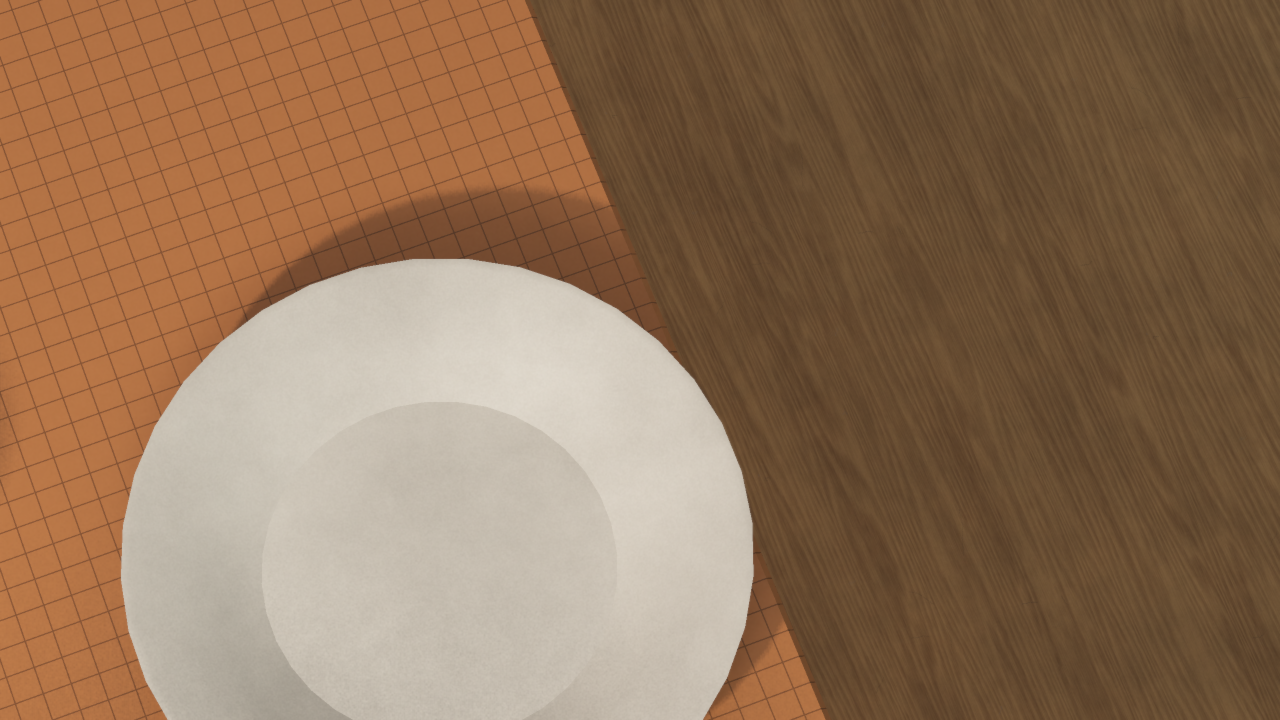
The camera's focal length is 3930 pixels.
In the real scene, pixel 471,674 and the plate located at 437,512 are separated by 0.06 meters, point to point.
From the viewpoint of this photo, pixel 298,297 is 1.28 meters away.
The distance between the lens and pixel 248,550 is 1.26 meters.
